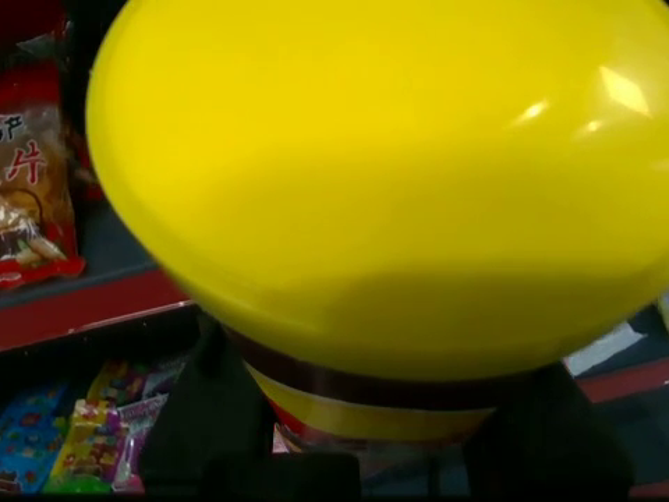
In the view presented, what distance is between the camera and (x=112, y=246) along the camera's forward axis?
45.9cm

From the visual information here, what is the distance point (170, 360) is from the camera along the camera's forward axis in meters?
0.84

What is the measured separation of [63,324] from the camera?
41.4cm

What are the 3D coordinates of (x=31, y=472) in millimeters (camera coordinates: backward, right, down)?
(-706, -489, 356)

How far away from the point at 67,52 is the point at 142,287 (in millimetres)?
348

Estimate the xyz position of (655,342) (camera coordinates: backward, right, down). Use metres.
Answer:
(-0.727, 0.512, 0.146)

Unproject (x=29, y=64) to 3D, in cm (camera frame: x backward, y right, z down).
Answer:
(-51.9, -35.7, -21.8)

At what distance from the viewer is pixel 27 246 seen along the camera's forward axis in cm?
42.4

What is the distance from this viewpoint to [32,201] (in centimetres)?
43.9

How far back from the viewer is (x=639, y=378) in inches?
27.81

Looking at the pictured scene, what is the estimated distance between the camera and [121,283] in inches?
16.16

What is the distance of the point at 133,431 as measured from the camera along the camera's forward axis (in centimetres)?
71.1

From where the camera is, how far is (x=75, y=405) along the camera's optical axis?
775 millimetres

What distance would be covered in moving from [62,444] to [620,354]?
3.010ft

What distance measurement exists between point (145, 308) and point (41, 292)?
0.10 metres

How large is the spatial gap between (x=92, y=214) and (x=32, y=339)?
16.7 centimetres

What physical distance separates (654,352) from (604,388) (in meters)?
0.10

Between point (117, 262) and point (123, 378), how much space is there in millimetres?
476
